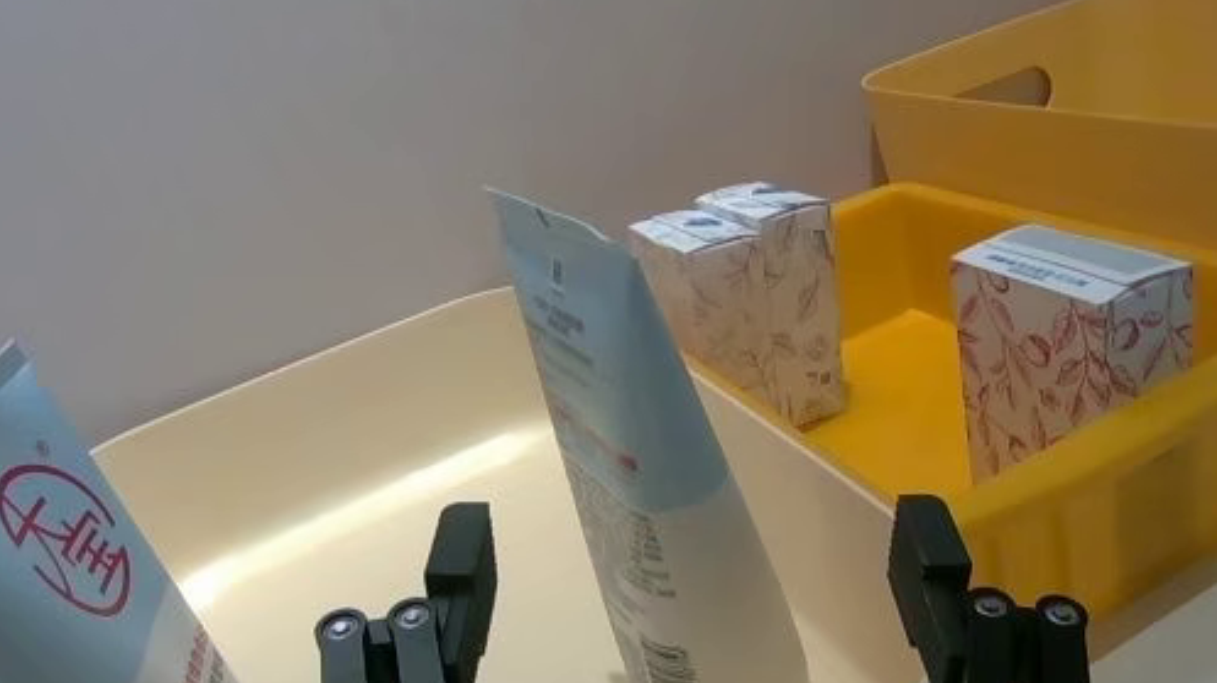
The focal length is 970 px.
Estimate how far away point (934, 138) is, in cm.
46.0
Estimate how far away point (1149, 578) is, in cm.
29.4
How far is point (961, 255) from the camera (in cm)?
30.6
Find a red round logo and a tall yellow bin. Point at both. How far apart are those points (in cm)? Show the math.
Red round logo: pixel (52, 512), depth ~ 20.6 cm
Tall yellow bin: pixel (1188, 150), depth ~ 33.0 cm
Offset in the image plane ~ 33.0 cm
Depth offset = 33.0 - 20.6 = 12.4 cm
Straight-line distance = sqrt(offset in the image plane**2 + depth offset**2) = sqrt(33.0**2 + 12.4**2) = 35.3 cm
